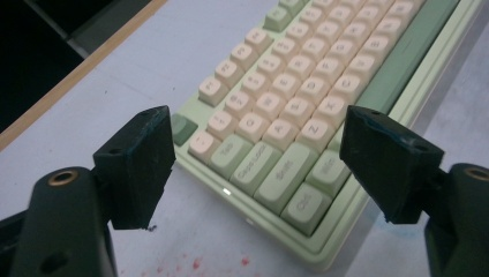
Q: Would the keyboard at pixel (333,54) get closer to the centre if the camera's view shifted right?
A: Yes.
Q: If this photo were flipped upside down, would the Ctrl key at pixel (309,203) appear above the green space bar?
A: Yes.
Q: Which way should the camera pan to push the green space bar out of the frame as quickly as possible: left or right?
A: Left.
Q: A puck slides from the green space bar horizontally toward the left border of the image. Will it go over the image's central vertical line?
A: Yes.
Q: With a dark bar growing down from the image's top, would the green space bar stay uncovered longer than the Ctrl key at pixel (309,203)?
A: No.
